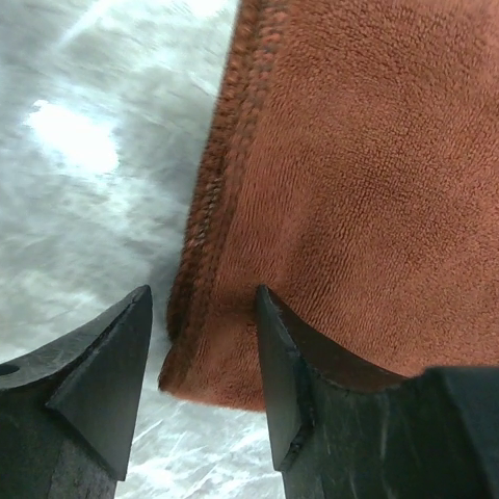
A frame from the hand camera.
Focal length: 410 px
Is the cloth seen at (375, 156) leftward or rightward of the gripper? Confirmed: right.
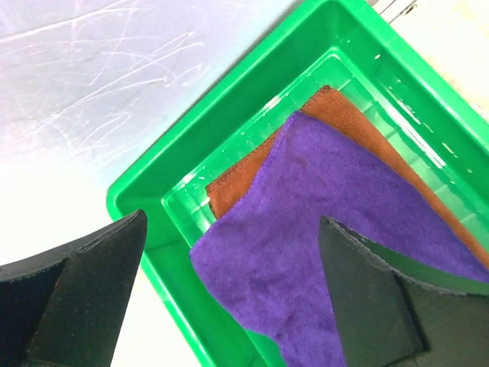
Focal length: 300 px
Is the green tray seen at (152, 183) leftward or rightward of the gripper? Confirmed: left.
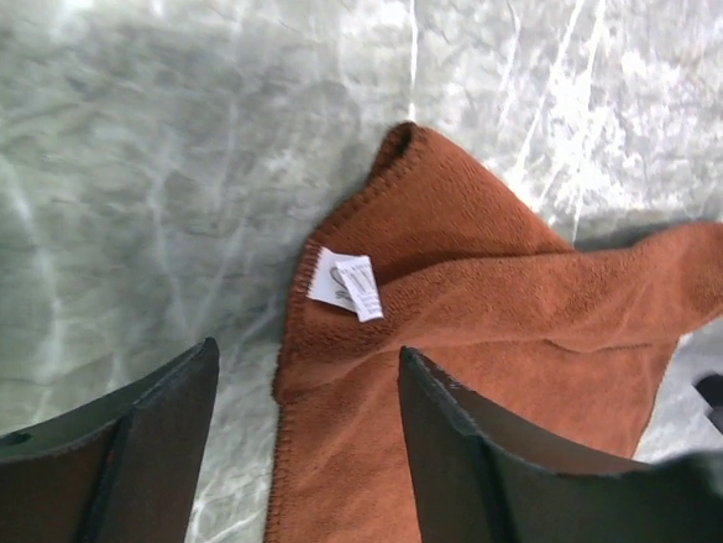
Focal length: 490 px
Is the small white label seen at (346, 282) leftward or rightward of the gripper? Confirmed: right.
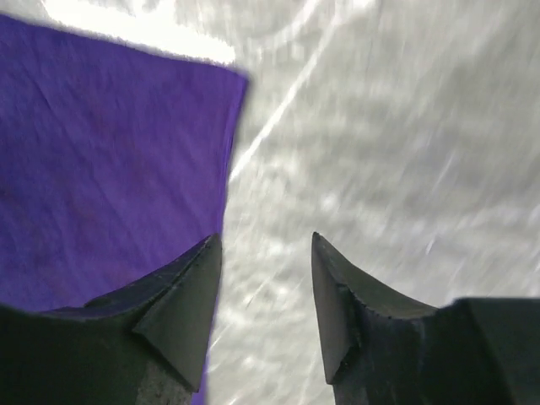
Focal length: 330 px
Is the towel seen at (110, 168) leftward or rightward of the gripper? Confirmed: left.
